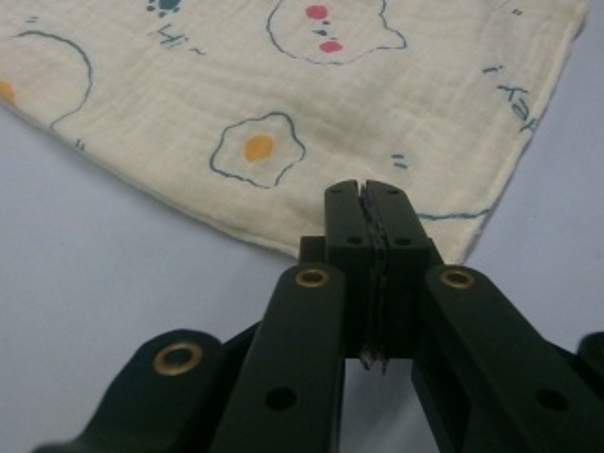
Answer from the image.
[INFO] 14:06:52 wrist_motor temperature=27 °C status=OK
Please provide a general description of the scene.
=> A black two-fingered gripper extends into view from the bottom of the image, with its fingers close together. Ahead of it, a cream-coloured cloth printed with simple cartoon drawings lies on a plain, pale surface.
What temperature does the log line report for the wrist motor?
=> The log line reports a wrist motor temperature of 27 °C.
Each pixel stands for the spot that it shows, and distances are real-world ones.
Find the distance between the spot at (240, 306) and the spot at (365, 236).
=> About 45 mm, straight-line.
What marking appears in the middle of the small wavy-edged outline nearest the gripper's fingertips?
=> An orange-yellow spot
Give the 3D distance separating the cloth seen at (312, 85) and the spot at (114, 285).
=> The distance is about 85 mm.
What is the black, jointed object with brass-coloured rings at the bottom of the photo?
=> It is a robotic gripper with two fingers.
